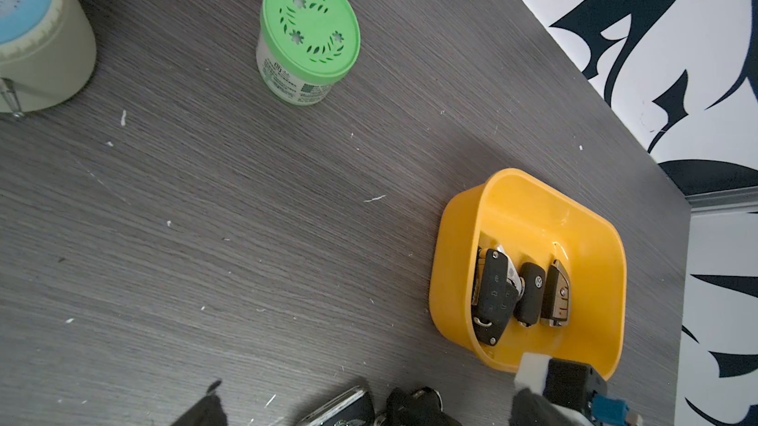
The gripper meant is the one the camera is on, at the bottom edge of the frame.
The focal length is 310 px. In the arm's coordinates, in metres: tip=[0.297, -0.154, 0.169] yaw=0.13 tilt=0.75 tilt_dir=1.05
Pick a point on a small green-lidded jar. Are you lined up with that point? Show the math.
Small green-lidded jar: pixel (308, 41)
Where the gripper would land if lowered vertically: (263, 334)
Gap right in the picture ≈ 0.013 m
Gap up in the picture ≈ 0.188 m
Picture right, in the arm's axes = (cos(yaw), sin(yaw)) = (cos(0.13), sin(0.13)) = (0.992, 0.130)
Picture up, in the arm's axes = (-sin(yaw), cos(yaw)) = (-0.130, 0.992)
Move = gap right × picture right + gap up × picture up = 0.013 × (0.992, 0.130) + 0.188 × (-0.130, 0.992) = (-0.012, 0.188) m
New position = tip + move = (0.297, -0.154) + (-0.012, 0.188) = (0.285, 0.034) m
Distance to move = √((-0.012)² + 0.188²) = 0.188 m
Lined up (within 0.02 m)? 0.188 ≥ 0.02, so no
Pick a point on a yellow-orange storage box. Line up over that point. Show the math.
Yellow-orange storage box: pixel (455, 240)
Where the gripper would land if lowered vertically: (263, 334)
Gap right in the picture ≈ 0.153 m
Gap up in the picture ≈ 0.069 m
Picture right, in the arm's axes = (cos(yaw), sin(yaw)) = (cos(0.13), sin(0.13)) = (0.992, 0.130)
Picture up, in the arm's axes = (-sin(yaw), cos(yaw)) = (-0.130, 0.992)
Move = gap right × picture right + gap up × picture up = 0.153 × (0.992, 0.130) + 0.069 × (-0.130, 0.992) = (0.143, 0.088) m
New position = tip + move = (0.297, -0.154) + (0.143, 0.088) = (0.440, -0.066) m
Distance to move = √(0.143² + 0.088²) = 0.168 m
Already lined up (within 0.02 m)? 0.168 ≥ 0.02, so no
